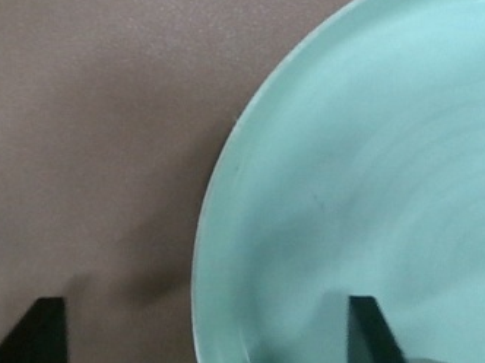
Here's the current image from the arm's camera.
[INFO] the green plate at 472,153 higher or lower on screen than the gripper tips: higher
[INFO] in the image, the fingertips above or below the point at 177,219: below
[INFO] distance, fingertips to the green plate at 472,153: 9.1 cm
